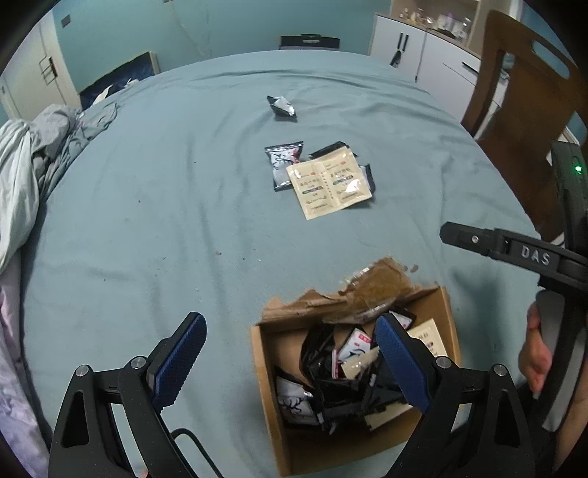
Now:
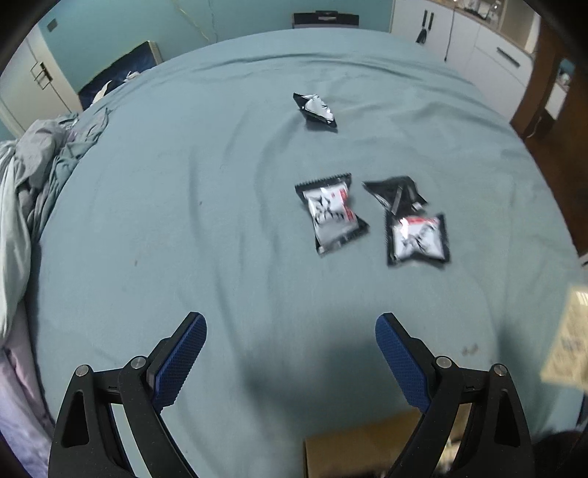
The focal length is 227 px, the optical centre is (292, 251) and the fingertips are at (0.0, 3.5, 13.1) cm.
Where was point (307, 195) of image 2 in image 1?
[271, 152]
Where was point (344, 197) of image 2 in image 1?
[295, 152]
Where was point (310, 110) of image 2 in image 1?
[277, 106]
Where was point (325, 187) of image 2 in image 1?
[284, 149]
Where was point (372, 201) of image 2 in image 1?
[316, 159]
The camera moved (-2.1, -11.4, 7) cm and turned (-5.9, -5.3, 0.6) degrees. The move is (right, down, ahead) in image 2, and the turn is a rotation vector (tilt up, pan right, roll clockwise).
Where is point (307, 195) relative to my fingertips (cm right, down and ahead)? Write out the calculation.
Same point in image 1: (271, 152)
Lens distortion: too large to triangulate
Estimated depth ≈ 21.5 cm
Right of the camera = (x − centre x) × depth ÷ focal length = (307 − 292) × 21.5 ÷ 227 = 1.4 cm
Down from the camera = (y − centre y) × depth ÷ focal length = (195 − 251) × 21.5 ÷ 227 = -5.3 cm
From the fingertips = (right, down, depth) − fingertips = (1.4, -5.3, 21.5) − (0.0, 3.5, 13.1) = (1.4, -8.8, 8.4) cm
Between the fingers? no
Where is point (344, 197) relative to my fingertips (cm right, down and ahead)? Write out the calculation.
Same point in image 1: (295, 152)
Lens distortion: too large to triangulate
Estimated depth ≈ 20.6 cm
Right of the camera ≈ 4.9 cm
Down from the camera ≈ -5.1 cm
From the fingertips = (right, down, depth) − fingertips = (4.9, -5.1, 20.6) − (0.0, 3.5, 13.1) = (4.9, -8.6, 7.5) cm
Between the fingers? no
